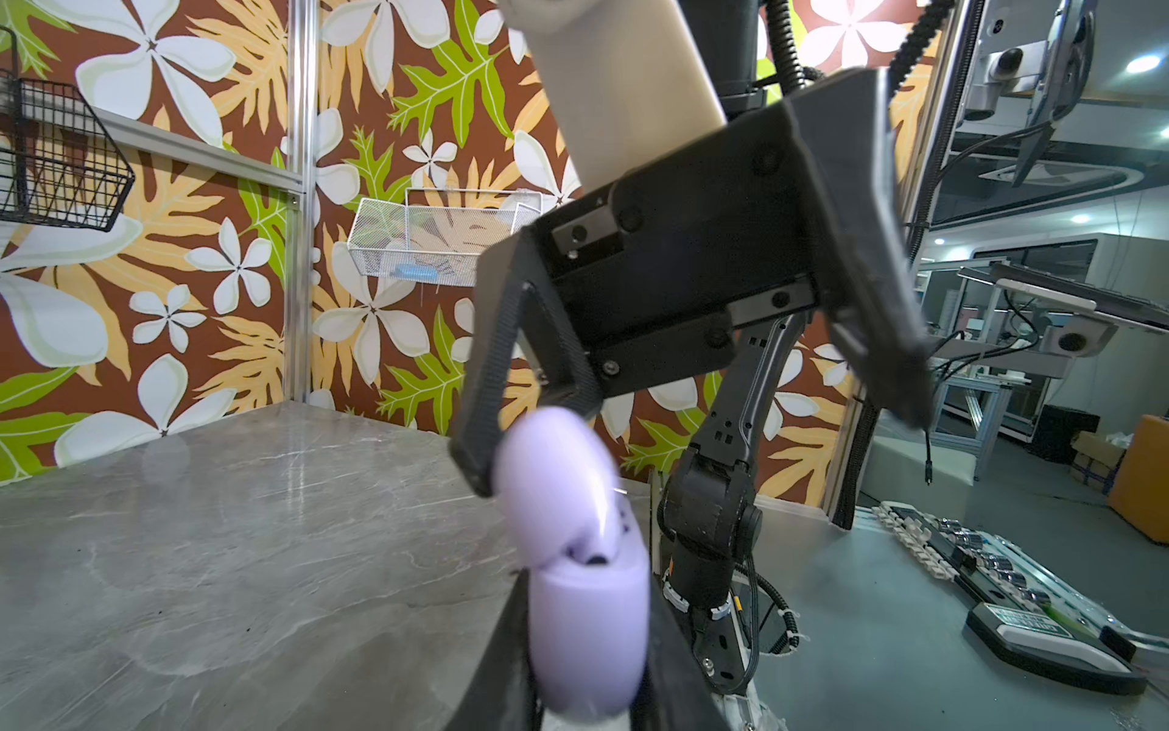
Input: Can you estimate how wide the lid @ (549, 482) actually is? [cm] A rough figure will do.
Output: Best guess: 2 cm.
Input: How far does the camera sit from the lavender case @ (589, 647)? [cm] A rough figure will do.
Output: Somewhere near 6 cm.
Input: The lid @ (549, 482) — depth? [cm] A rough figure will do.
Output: The depth is 7 cm.
